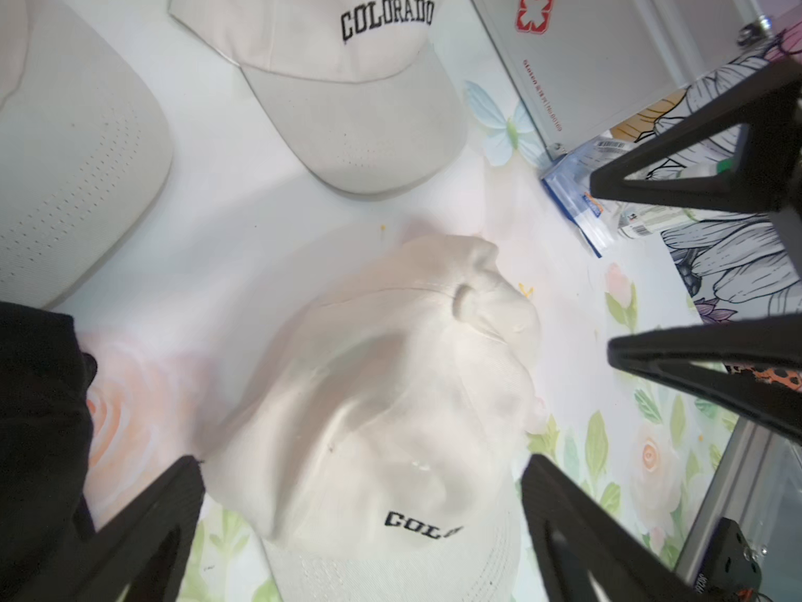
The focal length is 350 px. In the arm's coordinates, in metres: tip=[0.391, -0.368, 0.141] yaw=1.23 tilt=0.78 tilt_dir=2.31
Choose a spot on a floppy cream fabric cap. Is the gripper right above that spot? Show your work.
Floppy cream fabric cap: at (361, 460)
Going straight down, the gripper lands at: (306, 431)
Error right in the picture ≈ 0.024 m
Error up in the picture ≈ -0.013 m
Picture right, in the arm's axes = (cos(yaw), sin(yaw)) = (cos(1.23), sin(1.23)) = (0.334, 0.942)
Picture up, in the arm's axes = (-sin(yaw), cos(yaw)) = (-0.942, 0.334)
Move = error right × picture right + error up × picture up = 0.024 × (0.334, 0.942) + (-0.013) × (-0.942, 0.334) = (0.020, 0.018) m
Goal = tip + move = (0.391, -0.368) + (0.020, 0.018) = (0.411, -0.350) m
Distance to move = √(0.020² + 0.018²) = 0.027 m
Lined up (within 0.02 m)? 0.027 ≥ 0.02, so no
